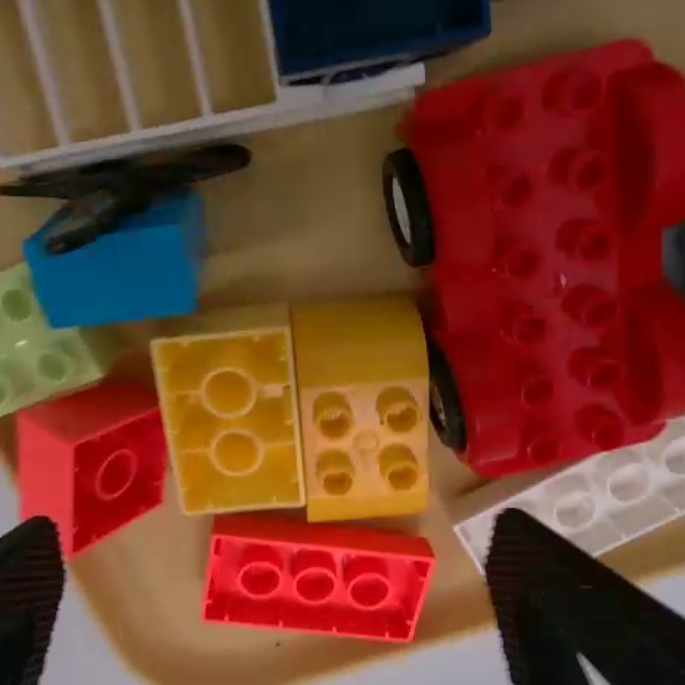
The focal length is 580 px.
Horizontally, the red block at [319, 582] is offset from the gripper to the right.
Horizontally, the blue block at [117, 272] is offset from the gripper to the left.
To line up on the blue block at [117, 272], the camera view shows the gripper should go up.
Projected onto the approach axis, the distance from the fingertips to the blue block at [117, 272] comes to 4.3 cm.
Projected onto the approach axis, the distance from the fingertips to the red block at [319, 582] comes to 5.2 cm.
